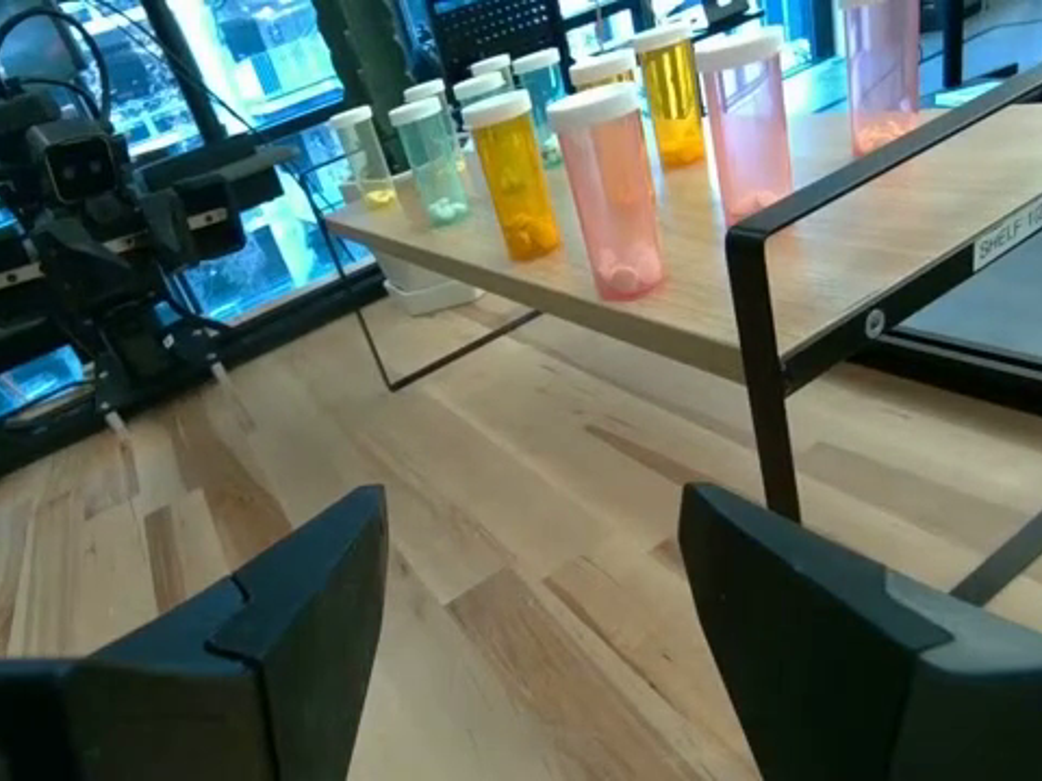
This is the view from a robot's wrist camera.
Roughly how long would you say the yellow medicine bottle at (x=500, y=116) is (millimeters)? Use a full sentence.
The span of the yellow medicine bottle at (x=500, y=116) along its longest direction is 61 mm.
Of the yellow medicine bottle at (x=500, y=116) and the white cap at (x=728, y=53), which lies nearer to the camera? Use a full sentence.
Of the yellow medicine bottle at (x=500, y=116) and the white cap at (x=728, y=53), the lower depth value goes to the white cap.
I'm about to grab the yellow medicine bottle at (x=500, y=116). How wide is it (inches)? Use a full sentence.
The real-world width of the yellow medicine bottle at (x=500, y=116) is close to 0.8 in.
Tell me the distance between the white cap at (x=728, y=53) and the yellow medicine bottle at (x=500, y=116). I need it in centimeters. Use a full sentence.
The actual distance between the white cap at (x=728, y=53) and the yellow medicine bottle at (x=500, y=116) is close to 8.2 cm.
